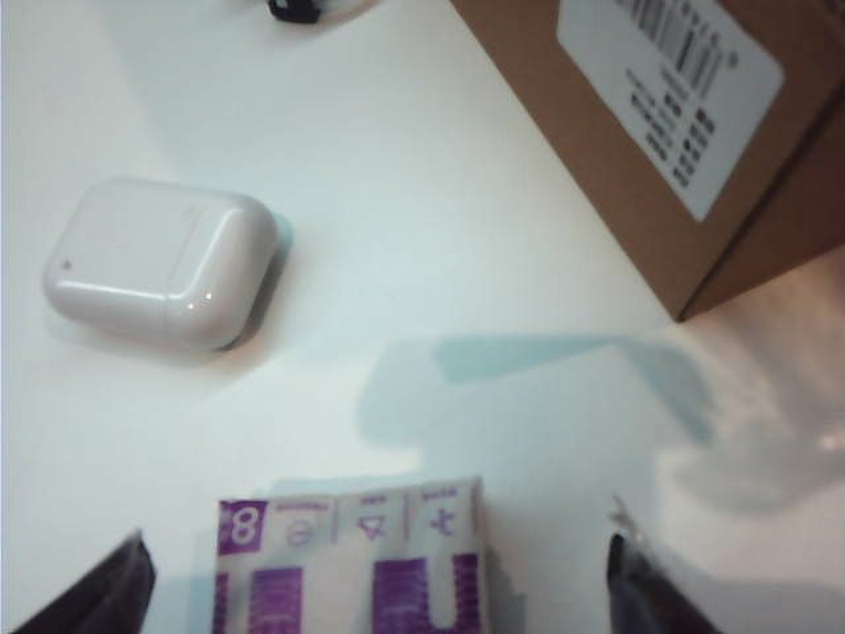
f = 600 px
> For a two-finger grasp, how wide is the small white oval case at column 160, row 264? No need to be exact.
2 in
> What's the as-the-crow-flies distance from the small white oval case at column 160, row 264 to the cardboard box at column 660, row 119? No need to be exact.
5 in
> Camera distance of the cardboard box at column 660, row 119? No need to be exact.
5 in
